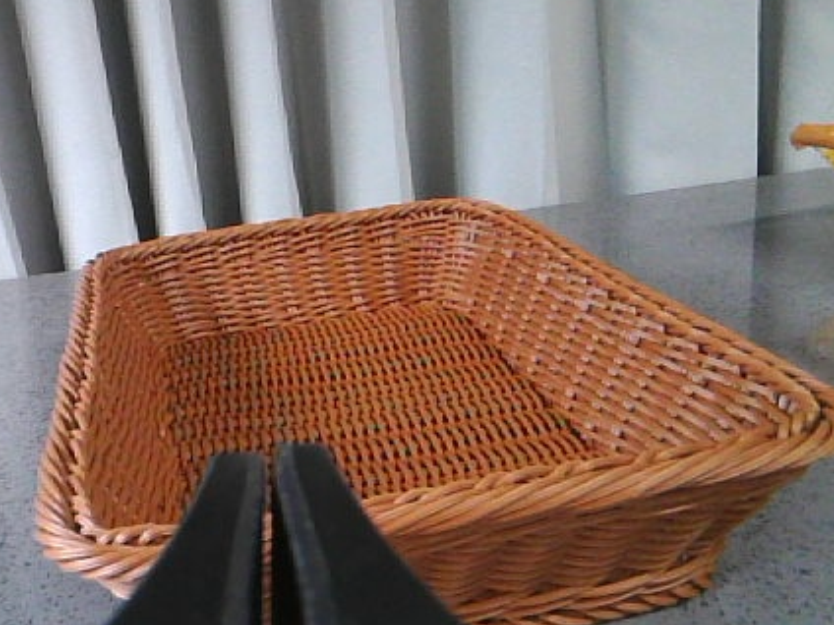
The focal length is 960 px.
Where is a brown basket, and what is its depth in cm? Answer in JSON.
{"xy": [555, 437], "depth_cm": 39.9}
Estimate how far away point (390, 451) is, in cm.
40.2
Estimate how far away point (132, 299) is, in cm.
53.3
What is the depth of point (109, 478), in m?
0.317
